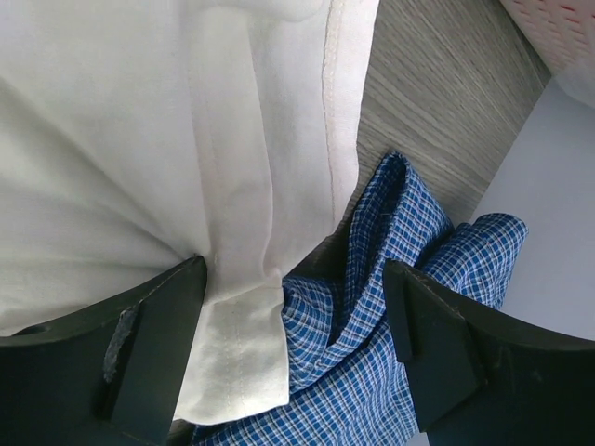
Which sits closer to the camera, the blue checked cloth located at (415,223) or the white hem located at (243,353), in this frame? The white hem.
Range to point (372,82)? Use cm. Roughly 16.7 cm.
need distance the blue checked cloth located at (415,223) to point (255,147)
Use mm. Roughly 111 mm.
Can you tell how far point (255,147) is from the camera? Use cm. Roughly 13.7 cm.
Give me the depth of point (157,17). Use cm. Roughly 10.4 cm.
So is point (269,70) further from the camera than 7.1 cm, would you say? Yes.
